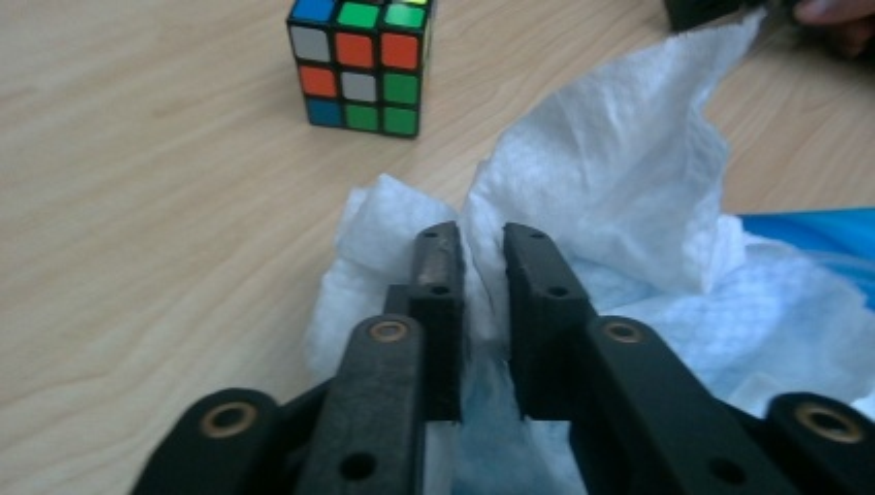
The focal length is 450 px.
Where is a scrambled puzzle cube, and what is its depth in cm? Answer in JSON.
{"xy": [360, 38], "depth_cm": 18.0}
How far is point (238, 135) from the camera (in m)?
0.217
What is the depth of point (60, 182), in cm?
19.3
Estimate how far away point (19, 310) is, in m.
0.163
